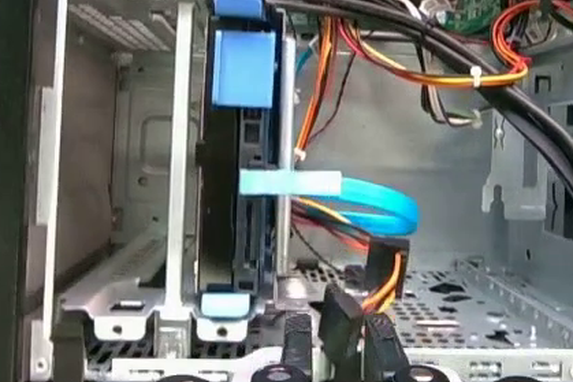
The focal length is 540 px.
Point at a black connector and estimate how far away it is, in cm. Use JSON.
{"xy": [342, 312], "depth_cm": 16.7}
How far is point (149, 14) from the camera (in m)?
0.22
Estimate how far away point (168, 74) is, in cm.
34.1
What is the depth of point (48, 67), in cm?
17.7
